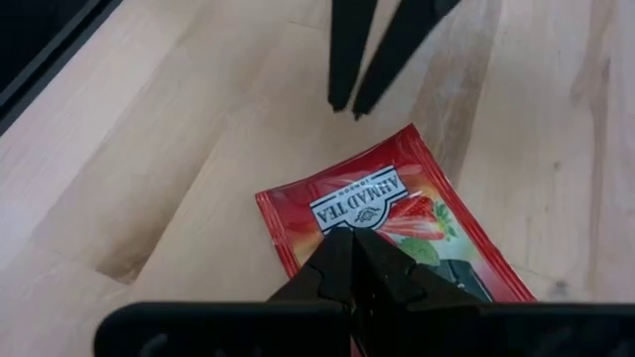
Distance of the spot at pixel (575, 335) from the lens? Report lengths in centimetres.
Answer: It's 3.7 cm away.
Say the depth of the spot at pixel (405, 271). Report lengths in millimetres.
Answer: The spot at pixel (405, 271) sits about 72 mm away.
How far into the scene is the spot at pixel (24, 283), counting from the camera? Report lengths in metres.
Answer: 0.127 m or so.
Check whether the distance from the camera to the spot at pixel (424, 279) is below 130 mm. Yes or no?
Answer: Yes.
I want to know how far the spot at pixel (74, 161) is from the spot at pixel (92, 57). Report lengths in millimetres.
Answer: Approximately 57 mm.
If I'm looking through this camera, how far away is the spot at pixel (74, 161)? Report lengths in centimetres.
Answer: The depth is 14.4 cm.
